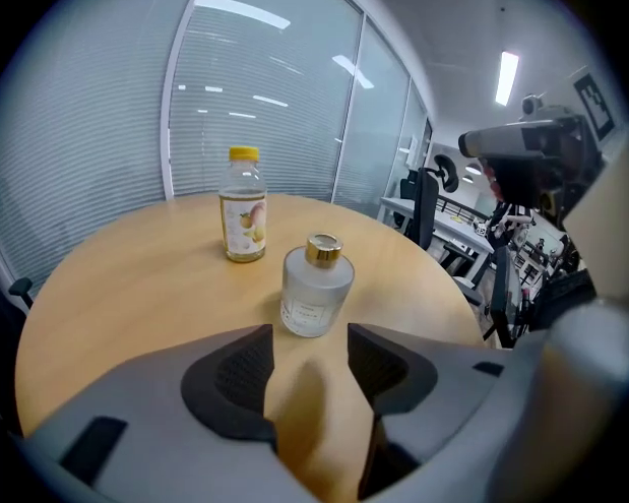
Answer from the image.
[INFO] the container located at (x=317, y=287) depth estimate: 114 millimeters
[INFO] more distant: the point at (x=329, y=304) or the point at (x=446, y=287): The point at (x=446, y=287)
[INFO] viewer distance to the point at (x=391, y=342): 65 millimeters
